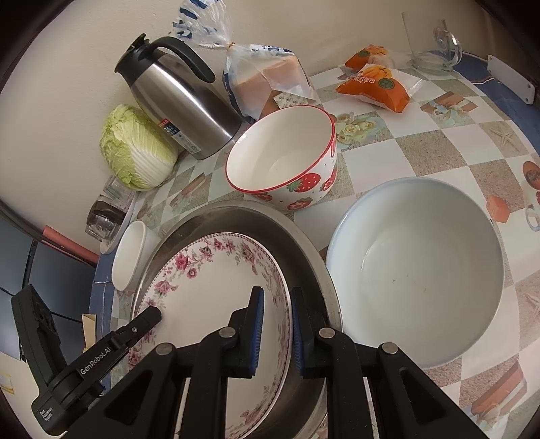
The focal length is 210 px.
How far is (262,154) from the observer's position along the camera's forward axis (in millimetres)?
230

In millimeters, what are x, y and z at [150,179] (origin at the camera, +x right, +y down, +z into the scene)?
(-267, -127, 377)

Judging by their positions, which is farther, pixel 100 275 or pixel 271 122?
pixel 100 275

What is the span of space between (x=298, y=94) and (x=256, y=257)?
0.250 m

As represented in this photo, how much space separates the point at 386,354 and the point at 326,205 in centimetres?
15.5

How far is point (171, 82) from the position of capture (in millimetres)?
234

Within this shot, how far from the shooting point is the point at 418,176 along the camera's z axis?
6.17 inches

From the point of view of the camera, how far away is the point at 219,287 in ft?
0.600

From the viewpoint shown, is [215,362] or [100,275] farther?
[100,275]

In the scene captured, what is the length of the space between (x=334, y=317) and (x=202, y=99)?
36.4 cm

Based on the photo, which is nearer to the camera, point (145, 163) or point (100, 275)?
point (145, 163)

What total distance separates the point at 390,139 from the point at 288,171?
5.00 inches

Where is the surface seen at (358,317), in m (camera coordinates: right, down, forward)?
(0.053, 0.050, 0.116)

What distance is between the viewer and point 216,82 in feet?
1.029

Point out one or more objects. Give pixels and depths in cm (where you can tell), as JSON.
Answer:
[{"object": "square white bowl", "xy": [130, 257], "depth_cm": 29.8}, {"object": "steel basin", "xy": [304, 243], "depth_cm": 12.3}, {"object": "bread bag", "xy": [267, 81], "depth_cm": 22.2}, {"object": "strawberry bowl", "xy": [284, 159], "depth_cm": 24.7}, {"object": "cabbage", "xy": [135, 149], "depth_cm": 31.4}, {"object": "glass mug", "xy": [435, 47]}]

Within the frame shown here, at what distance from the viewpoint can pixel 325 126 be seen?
0.169 meters

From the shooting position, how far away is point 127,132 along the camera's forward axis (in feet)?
0.937

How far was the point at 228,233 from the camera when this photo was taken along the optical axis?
17.0 centimetres
